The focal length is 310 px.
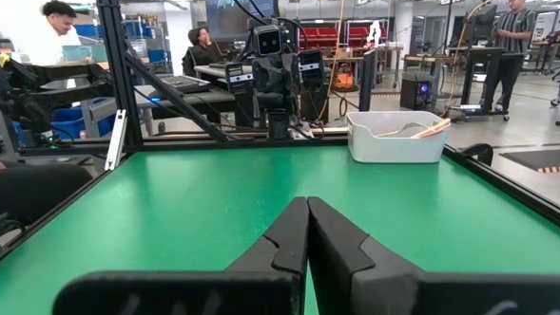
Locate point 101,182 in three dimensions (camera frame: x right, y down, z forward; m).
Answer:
(-0.350, 0.049, 0.599)

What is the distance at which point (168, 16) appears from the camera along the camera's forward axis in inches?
161.99

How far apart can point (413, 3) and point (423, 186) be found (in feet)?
15.73

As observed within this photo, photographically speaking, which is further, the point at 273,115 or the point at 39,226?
the point at 273,115

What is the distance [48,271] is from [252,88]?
1.372 ft

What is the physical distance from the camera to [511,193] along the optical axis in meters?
0.50

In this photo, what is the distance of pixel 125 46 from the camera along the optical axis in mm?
697

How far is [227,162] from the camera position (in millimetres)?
680

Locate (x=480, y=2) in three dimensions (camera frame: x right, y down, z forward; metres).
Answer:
(2.791, -2.165, 4.273)

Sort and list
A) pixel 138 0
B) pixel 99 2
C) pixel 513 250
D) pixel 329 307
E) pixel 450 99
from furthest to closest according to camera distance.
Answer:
1. pixel 450 99
2. pixel 138 0
3. pixel 99 2
4. pixel 513 250
5. pixel 329 307

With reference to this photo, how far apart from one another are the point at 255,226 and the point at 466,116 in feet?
15.79

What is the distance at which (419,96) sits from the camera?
442.1 centimetres

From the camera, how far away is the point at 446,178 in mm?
573

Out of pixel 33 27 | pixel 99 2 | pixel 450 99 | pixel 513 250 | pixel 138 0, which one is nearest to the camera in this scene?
pixel 513 250

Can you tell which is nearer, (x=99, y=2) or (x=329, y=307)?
(x=329, y=307)

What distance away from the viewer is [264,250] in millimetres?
67

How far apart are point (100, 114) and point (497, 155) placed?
3664 mm

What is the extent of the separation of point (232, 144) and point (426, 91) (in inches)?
171.77

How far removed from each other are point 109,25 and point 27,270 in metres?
0.53

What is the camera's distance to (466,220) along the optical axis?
1.433 ft

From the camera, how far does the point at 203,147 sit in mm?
771

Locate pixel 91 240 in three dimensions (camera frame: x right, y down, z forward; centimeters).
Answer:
(-25.4, 11.2, 41.2)
